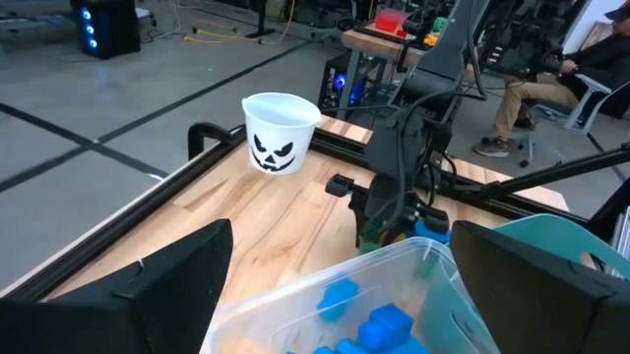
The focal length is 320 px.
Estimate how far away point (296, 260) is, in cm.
47.4
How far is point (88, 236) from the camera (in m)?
0.424
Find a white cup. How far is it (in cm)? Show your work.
Pixel: (279, 113)
Opposite edges: (281, 93), (281, 174)
Size in the image = 174 - 93 = 81 px
Actual size ≈ 16.9 cm
Depth = focal length × actual size / size in the image = 320 × 16.9 / 81 = 66.8 cm
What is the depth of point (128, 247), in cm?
43.8
